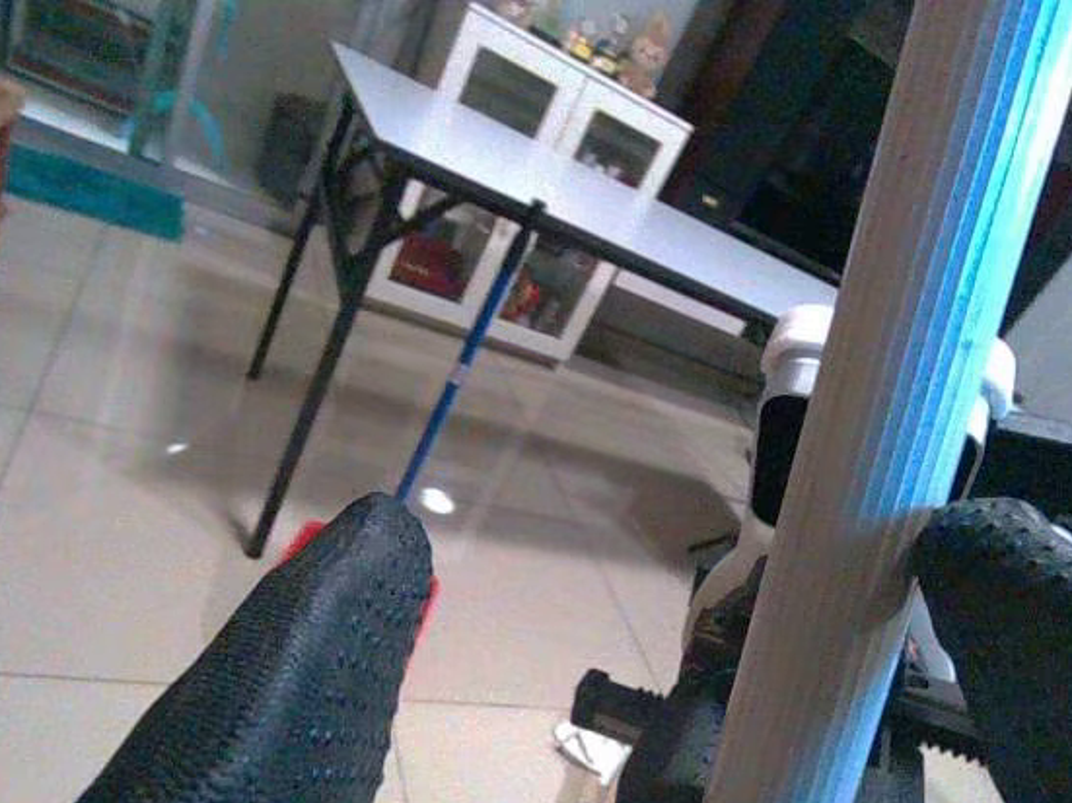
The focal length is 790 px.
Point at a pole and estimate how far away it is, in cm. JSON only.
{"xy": [987, 67], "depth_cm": 8.0}
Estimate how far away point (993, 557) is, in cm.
8.3
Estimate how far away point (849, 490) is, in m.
0.09
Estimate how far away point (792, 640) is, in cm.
10.1
